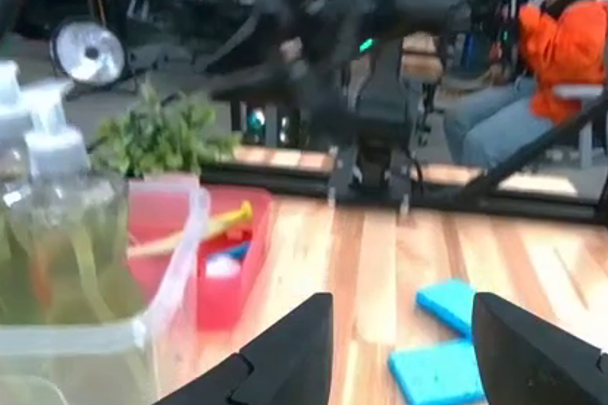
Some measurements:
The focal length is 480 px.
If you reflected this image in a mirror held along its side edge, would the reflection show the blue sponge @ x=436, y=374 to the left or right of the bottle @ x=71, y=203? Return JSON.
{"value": "left"}
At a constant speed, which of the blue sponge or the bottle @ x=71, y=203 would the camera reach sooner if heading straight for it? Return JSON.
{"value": "the bottle"}
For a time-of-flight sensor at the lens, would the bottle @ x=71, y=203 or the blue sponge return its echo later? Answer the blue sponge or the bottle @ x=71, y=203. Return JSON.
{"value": "the blue sponge"}
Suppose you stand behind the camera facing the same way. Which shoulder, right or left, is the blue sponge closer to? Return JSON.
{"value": "right"}
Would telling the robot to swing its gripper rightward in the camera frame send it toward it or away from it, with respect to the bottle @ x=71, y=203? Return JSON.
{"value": "away from it"}
